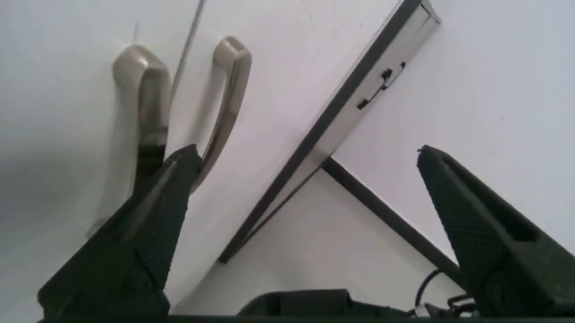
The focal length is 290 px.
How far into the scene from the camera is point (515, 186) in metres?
0.847

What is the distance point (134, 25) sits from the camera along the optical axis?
0.102 metres

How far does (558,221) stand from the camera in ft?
2.732

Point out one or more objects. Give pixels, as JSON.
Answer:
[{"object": "handles", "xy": [228, 99]}]

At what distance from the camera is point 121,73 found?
0.107m

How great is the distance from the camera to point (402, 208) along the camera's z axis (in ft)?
3.447
